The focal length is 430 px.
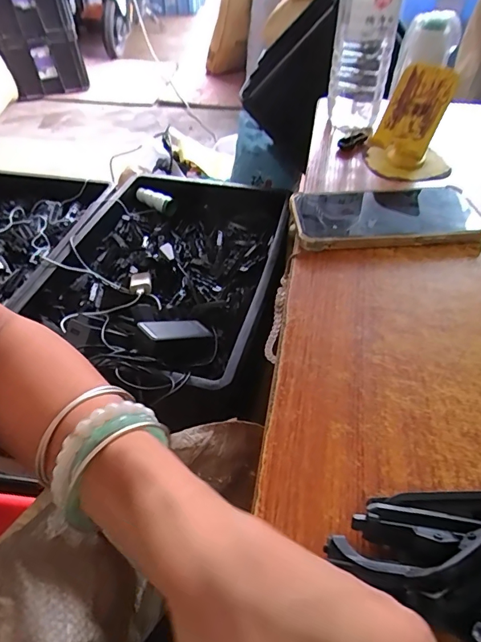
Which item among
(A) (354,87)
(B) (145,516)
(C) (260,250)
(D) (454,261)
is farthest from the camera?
(C) (260,250)

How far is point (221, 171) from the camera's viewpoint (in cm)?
139.0

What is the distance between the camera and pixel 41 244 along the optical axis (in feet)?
3.094

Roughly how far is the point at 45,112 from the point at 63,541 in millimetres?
2522

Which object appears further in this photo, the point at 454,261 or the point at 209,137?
the point at 209,137

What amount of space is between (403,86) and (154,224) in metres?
0.678

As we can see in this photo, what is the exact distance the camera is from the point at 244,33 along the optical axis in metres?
2.235

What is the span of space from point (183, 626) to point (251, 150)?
1084mm

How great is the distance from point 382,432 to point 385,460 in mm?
18

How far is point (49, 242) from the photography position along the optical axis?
0.949 metres

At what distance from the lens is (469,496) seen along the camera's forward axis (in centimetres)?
21.2

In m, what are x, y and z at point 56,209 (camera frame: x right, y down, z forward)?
(-0.450, -0.273, 1.063)

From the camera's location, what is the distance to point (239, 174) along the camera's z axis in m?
1.153

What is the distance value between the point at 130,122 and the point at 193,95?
394 mm

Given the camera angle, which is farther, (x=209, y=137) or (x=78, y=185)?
(x=209, y=137)

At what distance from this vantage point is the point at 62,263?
0.838 metres

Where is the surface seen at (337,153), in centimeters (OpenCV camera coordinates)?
(11.7, -20.2, 52.6)

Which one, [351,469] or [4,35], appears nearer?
[351,469]

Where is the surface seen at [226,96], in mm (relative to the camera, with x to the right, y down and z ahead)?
(-69, -1112, 2154)

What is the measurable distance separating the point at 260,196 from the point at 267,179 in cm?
13.3

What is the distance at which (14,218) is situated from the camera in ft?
3.391

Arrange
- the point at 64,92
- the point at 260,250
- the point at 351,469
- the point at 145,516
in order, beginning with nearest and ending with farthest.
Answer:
the point at 145,516, the point at 351,469, the point at 260,250, the point at 64,92

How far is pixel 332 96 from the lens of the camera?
0.564m
